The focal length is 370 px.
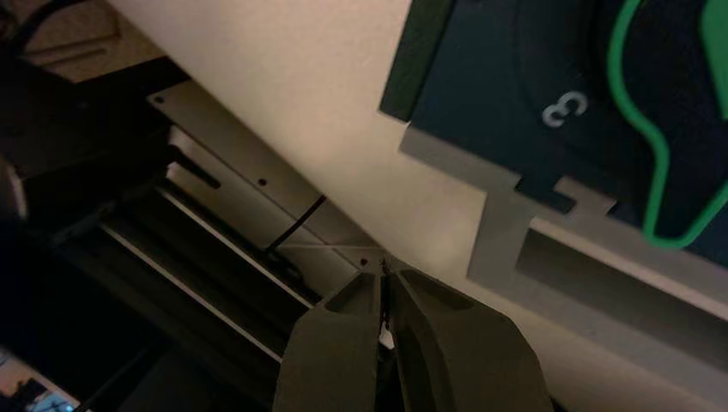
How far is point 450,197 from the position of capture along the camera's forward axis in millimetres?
232

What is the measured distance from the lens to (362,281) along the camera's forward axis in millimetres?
108

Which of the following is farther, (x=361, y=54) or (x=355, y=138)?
(x=355, y=138)

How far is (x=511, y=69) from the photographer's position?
0.095 metres

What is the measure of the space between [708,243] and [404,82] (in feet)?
0.312

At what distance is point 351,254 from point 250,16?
0.924 feet

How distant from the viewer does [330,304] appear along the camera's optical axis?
0.092 meters

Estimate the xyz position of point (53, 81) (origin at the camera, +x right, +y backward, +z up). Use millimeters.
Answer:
(-261, -306, 104)

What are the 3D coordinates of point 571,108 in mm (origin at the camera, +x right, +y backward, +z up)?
(54, -94, 25)

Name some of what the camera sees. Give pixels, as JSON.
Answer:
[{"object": "green-outlined knob", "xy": [679, 130]}]

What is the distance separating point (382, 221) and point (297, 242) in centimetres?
19.7

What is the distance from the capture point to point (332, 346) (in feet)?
0.239

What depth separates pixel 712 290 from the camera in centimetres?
10.6

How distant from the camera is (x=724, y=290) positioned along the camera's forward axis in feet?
0.346

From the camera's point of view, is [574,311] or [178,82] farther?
[178,82]

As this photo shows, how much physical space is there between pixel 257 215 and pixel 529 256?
0.354m

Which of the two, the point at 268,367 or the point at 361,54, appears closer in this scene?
the point at 361,54

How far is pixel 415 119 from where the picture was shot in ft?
0.369
